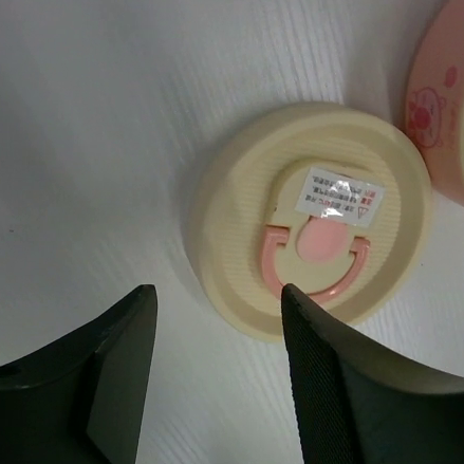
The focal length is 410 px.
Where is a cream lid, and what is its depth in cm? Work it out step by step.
Pixel: (314, 215)
Endpoints: (231, 324), (383, 121)
Size in the image = √((383 − 231)² + (324 − 121)²) = 254 px
Real size ≈ 11.2 cm
Depth = focal length × real size / size in the image = 410 × 11.2 / 254 = 18.1 cm
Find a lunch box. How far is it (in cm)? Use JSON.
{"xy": [462, 114], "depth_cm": 15.2}
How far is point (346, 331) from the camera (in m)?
0.099
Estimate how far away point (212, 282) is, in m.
0.186
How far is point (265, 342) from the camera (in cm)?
22.9
